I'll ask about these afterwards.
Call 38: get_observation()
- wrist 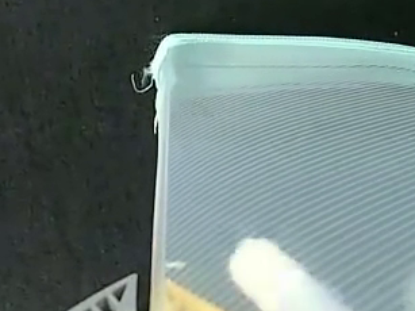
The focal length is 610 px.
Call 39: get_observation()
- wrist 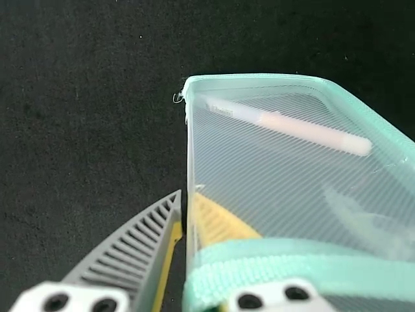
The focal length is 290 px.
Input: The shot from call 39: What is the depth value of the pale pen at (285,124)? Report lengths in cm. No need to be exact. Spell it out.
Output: nineteen centimetres
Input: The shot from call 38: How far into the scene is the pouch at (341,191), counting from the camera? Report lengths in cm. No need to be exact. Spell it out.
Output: twenty centimetres
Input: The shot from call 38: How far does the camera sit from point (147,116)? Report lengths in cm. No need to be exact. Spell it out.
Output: twenty-six centimetres
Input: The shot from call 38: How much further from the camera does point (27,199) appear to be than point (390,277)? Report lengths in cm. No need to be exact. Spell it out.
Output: seven centimetres
